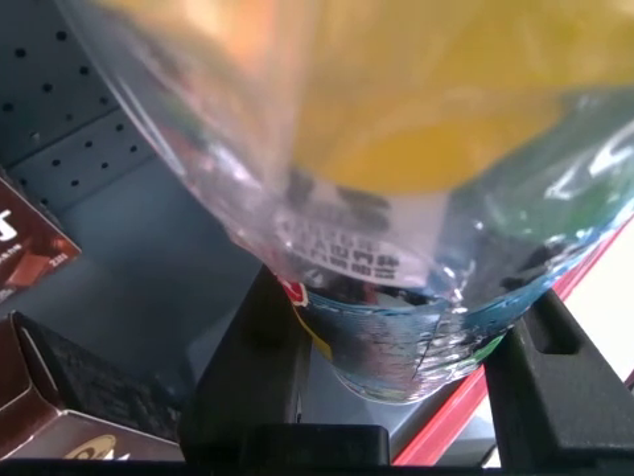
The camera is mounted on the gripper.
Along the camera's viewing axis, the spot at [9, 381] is 12 cm out.
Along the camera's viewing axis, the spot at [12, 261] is 28 cm out.
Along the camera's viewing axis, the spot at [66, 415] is 12 cm out.
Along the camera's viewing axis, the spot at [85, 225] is 32 cm out.
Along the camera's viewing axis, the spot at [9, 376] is 12 cm out.
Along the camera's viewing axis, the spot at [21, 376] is 12 cm out.
